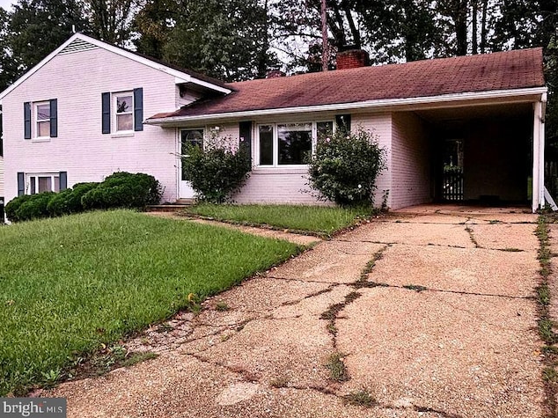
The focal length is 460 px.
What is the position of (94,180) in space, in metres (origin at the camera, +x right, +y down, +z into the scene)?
(-5.86, -0.89, 14.50)

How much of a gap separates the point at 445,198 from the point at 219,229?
37.3ft

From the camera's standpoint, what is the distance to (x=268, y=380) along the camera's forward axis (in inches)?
102

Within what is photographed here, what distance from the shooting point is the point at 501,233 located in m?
6.89

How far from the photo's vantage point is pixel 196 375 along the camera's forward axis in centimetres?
273

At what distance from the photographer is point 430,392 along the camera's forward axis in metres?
2.38

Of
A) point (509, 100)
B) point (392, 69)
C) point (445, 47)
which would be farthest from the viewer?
point (445, 47)

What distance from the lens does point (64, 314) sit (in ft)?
11.9

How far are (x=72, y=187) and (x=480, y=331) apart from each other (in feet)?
43.3

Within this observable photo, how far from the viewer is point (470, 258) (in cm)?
530

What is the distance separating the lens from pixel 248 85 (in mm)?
15420

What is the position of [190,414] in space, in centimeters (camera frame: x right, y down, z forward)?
(-45, 104, 230)

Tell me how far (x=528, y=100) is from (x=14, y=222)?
13.0 metres

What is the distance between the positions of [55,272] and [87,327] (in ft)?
6.25

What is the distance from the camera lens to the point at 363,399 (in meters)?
2.35

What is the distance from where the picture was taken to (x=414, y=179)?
12.8m

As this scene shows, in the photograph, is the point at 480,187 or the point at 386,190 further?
the point at 480,187

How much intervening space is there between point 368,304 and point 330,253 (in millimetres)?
2184

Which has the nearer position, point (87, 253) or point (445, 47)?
point (87, 253)

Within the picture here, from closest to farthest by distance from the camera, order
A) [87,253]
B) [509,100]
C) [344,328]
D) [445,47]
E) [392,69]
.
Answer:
[344,328] < [87,253] < [509,100] < [392,69] < [445,47]

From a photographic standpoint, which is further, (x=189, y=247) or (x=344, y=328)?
(x=189, y=247)

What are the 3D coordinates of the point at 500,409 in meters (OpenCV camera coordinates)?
(1.06, 0.96, 2.19)

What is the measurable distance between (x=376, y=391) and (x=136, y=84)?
13406 millimetres
